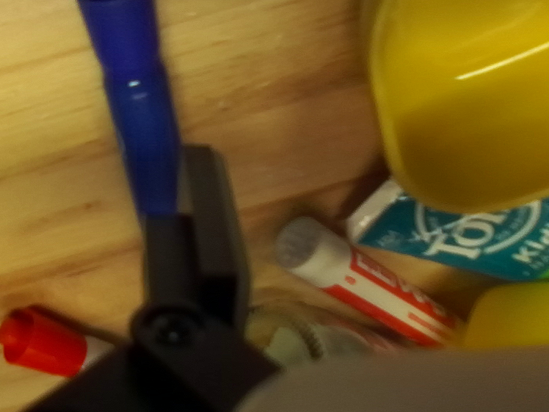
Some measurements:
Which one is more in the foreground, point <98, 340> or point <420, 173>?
point <420, 173>

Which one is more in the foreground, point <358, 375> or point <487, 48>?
point <358, 375>

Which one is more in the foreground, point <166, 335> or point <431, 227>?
point <166, 335>

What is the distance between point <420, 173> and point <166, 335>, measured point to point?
130 millimeters

